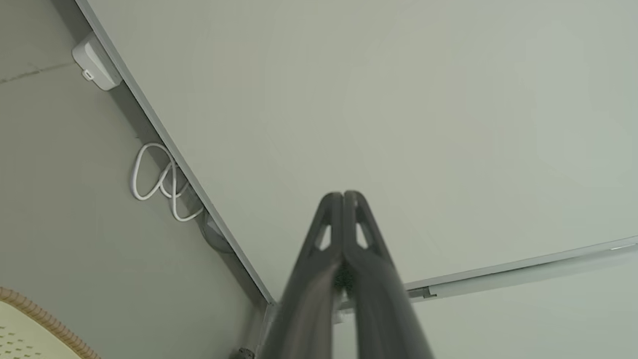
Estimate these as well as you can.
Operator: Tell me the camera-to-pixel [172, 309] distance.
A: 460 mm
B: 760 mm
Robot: B
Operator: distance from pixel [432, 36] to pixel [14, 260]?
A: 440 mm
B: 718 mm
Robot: B
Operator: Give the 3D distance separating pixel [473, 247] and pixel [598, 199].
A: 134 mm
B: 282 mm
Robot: B
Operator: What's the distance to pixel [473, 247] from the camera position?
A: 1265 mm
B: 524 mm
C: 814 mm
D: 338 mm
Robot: C
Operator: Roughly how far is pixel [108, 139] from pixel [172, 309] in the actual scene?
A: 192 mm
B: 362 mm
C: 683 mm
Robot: B
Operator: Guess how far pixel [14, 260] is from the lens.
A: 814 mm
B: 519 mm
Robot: B
